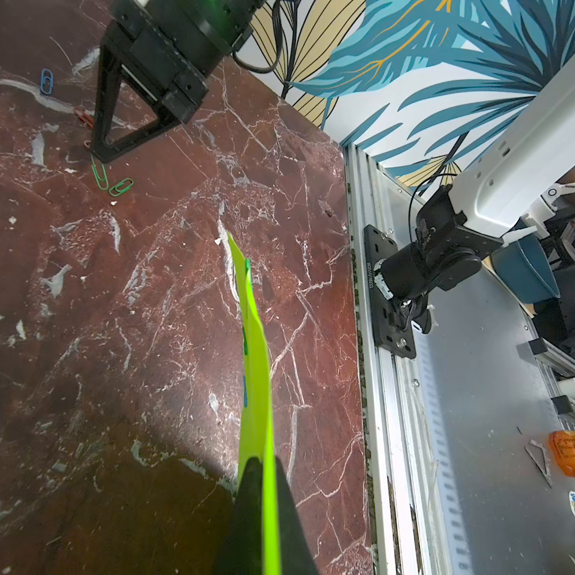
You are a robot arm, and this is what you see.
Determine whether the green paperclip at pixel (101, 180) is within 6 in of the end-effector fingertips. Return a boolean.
false

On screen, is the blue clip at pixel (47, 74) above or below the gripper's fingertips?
above

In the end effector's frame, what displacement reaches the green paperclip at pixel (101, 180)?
left: 5.6 in, up: 1.5 in and forward: 9.1 in

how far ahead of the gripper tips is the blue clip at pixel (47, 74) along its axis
11.5 in

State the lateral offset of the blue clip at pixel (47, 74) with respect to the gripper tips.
left: 7.9 in

